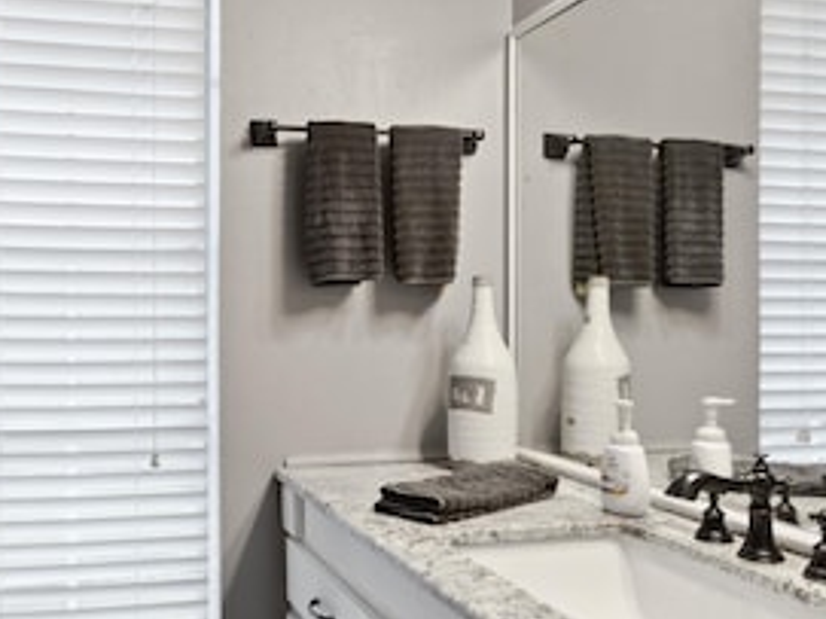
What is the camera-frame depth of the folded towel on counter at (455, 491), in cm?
163.6
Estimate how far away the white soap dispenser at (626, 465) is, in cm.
155.0
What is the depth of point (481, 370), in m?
2.02
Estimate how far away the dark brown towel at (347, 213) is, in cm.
200.2
